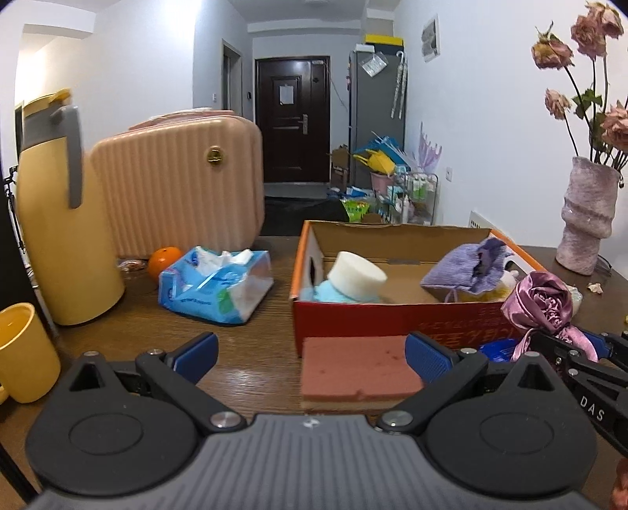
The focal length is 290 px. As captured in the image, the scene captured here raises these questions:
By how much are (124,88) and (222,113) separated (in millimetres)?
2755

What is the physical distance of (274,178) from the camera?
15.395 feet

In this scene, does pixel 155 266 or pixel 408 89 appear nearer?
pixel 155 266

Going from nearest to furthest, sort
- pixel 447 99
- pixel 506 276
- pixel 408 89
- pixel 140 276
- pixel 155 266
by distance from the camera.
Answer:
1. pixel 506 276
2. pixel 155 266
3. pixel 140 276
4. pixel 447 99
5. pixel 408 89

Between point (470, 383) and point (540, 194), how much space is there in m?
1.116

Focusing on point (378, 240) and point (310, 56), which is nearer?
point (378, 240)

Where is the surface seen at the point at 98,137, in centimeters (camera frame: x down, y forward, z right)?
(-130.5, 225.1, -223.8)

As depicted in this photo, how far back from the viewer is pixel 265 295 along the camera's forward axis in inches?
15.39

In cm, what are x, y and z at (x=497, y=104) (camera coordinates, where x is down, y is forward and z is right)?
(-73.1, 101.5, 85.2)

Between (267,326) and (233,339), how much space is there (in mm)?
43

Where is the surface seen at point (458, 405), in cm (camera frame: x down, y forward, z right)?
(3.5, 6.0, 3.6)

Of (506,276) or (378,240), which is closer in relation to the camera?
(506,276)

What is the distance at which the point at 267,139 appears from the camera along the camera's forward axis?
4381 millimetres

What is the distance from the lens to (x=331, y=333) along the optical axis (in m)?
0.267

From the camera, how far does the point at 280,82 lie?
3.951 meters

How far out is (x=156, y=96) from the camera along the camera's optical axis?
211.9cm

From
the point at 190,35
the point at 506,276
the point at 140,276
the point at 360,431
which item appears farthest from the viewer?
the point at 190,35

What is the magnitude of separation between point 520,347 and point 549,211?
933 mm

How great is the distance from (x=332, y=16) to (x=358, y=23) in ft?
1.352

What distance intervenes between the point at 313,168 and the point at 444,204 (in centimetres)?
313.7

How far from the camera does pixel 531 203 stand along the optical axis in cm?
88.3

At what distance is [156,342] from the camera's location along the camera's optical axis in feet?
0.975

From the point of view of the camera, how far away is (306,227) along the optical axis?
0.420m
